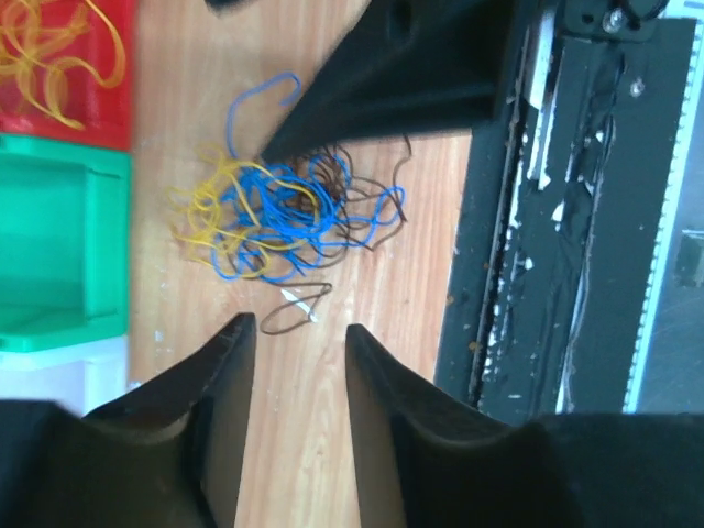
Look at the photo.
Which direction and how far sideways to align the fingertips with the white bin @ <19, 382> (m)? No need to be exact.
0.21 to the left

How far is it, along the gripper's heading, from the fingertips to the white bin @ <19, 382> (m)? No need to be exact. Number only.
0.07

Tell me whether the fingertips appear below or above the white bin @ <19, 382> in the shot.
above

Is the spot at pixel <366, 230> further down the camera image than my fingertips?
no

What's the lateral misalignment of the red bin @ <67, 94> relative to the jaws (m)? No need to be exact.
0.16 to the left

